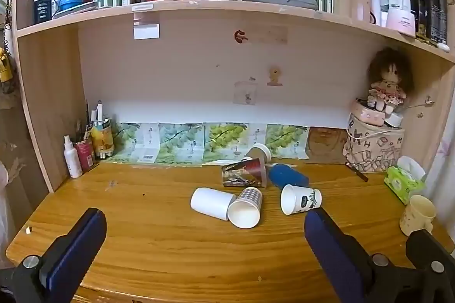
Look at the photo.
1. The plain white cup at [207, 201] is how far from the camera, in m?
It's roughly 0.524 metres from the lens.
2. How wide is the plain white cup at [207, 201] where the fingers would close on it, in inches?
That'd be about 2.5 inches.
